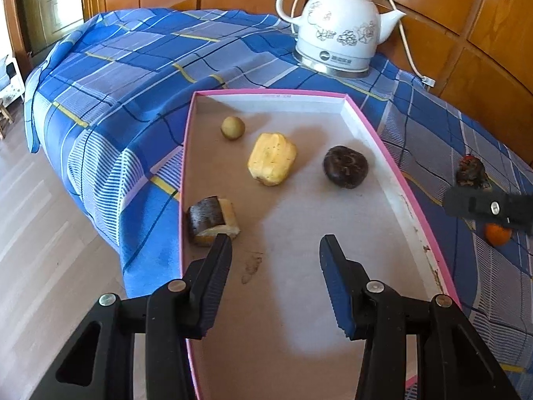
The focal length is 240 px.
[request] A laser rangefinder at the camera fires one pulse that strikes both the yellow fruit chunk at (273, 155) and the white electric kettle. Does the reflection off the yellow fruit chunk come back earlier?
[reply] yes
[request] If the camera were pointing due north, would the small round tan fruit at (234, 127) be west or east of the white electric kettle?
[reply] west
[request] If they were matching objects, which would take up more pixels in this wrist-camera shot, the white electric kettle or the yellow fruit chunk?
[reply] the yellow fruit chunk
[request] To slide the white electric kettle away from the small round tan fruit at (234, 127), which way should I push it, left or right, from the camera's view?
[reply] right
